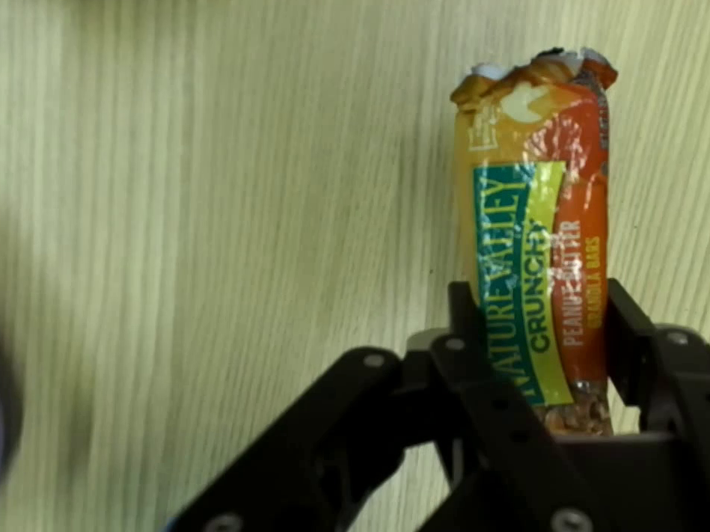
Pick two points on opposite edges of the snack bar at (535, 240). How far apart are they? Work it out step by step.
Physical size ≈ 4.0 cm
Edge pixels: (459, 239), (607, 241)
Size in the image = √((607 - 459)² + (241 - 239)²) = 148 px
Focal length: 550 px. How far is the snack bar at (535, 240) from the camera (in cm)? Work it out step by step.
Distance = focal length · physical size / size in the image = 550 · 4.0 / 148 = 14.9 cm
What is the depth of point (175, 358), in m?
0.227
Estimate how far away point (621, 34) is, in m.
0.225
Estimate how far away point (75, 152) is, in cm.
20.7
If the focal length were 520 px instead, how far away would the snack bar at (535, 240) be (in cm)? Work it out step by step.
Distance = focal length · physical size / size in the image = 520 · 4.0 / 148 = 14.1 cm
